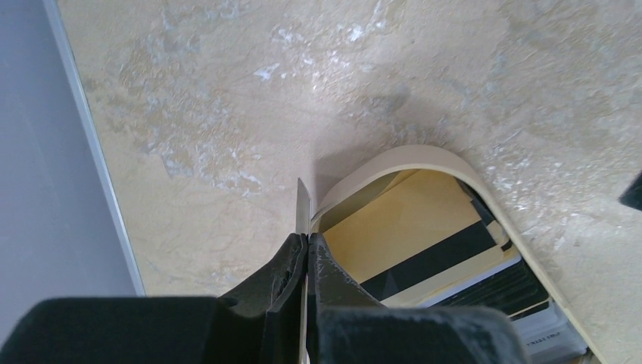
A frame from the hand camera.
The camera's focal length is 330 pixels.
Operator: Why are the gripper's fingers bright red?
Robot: They aren't; they're black.
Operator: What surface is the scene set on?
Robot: It is a beige, mottled surface that looks like stone.
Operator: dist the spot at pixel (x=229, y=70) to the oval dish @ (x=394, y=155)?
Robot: About 10.8 cm apart.
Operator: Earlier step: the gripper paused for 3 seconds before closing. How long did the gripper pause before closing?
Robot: 3 seconds
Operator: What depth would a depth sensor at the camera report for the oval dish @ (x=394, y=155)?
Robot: 16.1 cm or so.
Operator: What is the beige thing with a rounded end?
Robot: An open container holding some items
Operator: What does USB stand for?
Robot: Universal Serial Bus
